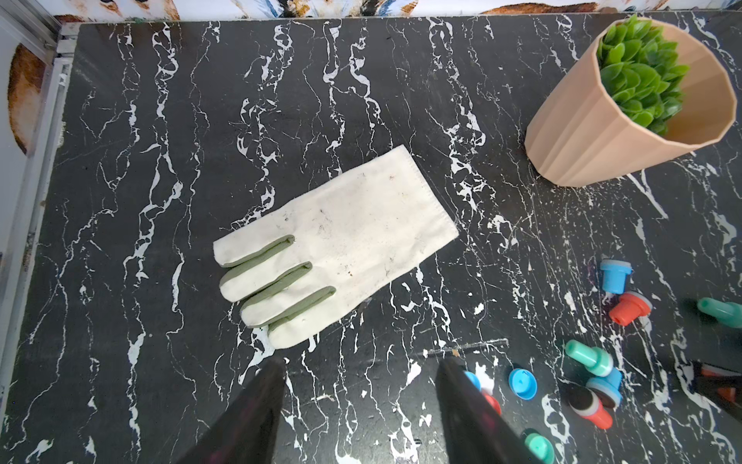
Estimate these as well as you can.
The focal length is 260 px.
Prompt: Please work out how wide the white gardening glove is. Round it.
Response: 13 cm

Prompt: how long the white gardening glove in real life
Round it.
Response: 24 cm

